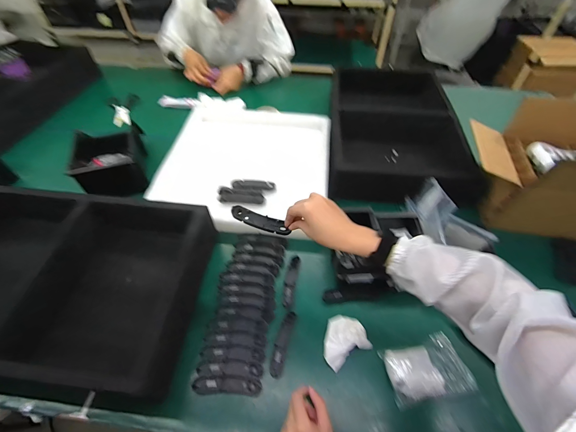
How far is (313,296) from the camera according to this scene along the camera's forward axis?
2.012ft

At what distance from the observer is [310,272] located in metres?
0.659

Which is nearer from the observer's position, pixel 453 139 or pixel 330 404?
pixel 330 404

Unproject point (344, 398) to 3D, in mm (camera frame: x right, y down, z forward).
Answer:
(103, 330, 505)

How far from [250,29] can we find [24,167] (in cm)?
96.6

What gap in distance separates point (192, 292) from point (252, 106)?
87.9 centimetres

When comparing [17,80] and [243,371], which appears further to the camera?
[17,80]

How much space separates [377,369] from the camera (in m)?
0.522

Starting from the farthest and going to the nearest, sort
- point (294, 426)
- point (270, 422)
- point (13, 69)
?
1. point (13, 69)
2. point (270, 422)
3. point (294, 426)

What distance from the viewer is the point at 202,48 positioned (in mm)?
1255

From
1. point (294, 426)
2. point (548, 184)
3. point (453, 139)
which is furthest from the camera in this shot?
point (453, 139)

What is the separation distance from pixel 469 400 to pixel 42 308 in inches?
31.96

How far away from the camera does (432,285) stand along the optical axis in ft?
1.223

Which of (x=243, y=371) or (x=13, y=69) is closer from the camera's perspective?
(x=243, y=371)

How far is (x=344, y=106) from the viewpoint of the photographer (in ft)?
3.584

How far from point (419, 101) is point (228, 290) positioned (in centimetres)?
96.7

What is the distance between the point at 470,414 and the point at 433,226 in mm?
358

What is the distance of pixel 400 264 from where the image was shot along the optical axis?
0.397m

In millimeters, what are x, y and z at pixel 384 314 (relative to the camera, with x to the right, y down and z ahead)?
(210, 213, 607)

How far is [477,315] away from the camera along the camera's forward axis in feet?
1.184

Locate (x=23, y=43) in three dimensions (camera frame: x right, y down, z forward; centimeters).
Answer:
(-111.4, -72.9, 117.9)

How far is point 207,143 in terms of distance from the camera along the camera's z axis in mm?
900

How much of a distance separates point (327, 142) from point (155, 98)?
75.9cm
